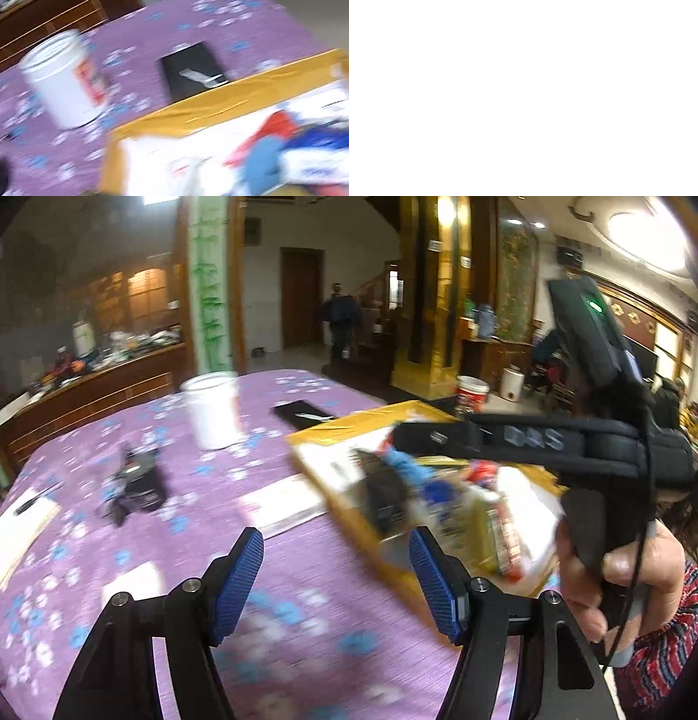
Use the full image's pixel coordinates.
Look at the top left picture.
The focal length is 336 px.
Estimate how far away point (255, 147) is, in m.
0.240
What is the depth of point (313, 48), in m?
0.360
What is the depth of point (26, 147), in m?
0.451
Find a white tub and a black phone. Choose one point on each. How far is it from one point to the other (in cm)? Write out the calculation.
White tub: pixel (68, 84), depth ≈ 40.5 cm
Black phone: pixel (193, 74), depth ≈ 40.9 cm
Gap in the image plane ≈ 15.5 cm
Depth gap = 40.9 − 40.5 = 0.4 cm
Distance = √(gap in the image plane² + depth gap²) = √(15.5² + 0.4²) = 15.5 cm
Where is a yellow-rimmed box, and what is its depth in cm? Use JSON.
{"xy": [218, 109], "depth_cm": 30.2}
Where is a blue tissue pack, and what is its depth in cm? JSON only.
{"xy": [326, 158], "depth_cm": 18.3}
